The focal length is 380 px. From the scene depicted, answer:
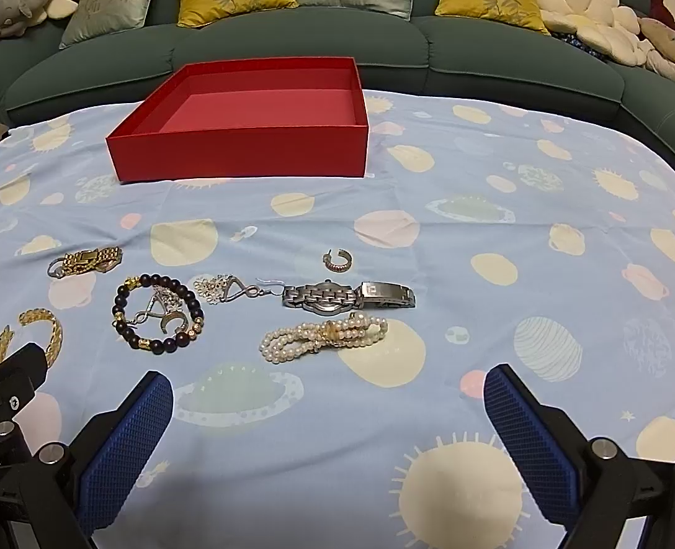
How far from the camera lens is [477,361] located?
0.652 ft

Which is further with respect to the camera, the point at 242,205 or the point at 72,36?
the point at 72,36

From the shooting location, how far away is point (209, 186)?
0.31 meters

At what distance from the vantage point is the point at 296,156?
308 millimetres

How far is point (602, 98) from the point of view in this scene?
87.2 centimetres

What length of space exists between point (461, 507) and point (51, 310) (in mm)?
276

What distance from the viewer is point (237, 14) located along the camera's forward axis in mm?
1032

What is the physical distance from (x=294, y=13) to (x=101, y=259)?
3.570 ft

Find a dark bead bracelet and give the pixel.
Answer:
[157,312]

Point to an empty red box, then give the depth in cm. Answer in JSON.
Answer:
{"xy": [238, 154], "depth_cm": 30.4}

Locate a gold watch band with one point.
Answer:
(86, 263)

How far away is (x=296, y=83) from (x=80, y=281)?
1.255ft

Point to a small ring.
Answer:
(337, 261)

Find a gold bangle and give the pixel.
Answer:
(33,334)

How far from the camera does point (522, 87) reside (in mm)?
879

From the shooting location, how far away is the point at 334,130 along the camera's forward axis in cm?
29.0

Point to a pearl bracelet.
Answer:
[325,337]

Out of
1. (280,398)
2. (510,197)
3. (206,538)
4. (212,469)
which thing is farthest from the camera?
(510,197)

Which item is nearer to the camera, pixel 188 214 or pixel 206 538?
pixel 206 538

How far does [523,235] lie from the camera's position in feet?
0.90

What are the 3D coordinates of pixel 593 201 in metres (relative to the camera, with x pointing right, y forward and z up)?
(0.257, 0.315, 0.070)

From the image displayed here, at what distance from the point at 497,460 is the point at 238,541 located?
0.408 ft

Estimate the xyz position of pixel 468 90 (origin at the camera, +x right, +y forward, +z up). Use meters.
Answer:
(0.359, 0.909, 0.494)
